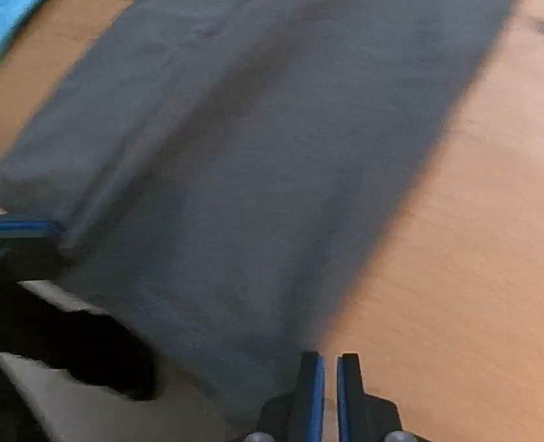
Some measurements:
What depth would a depth sensor at the camera report for the point at [288, 323]? [inches]

7.0 inches

From where this photo was taken, how far away is the point at [61, 195]? [inches]

9.8 inches

Depth to the point at [283, 381], please. [inches]

6.8 inches

Need depth of the point at [373, 197] from the camera. [inches]

7.6 inches

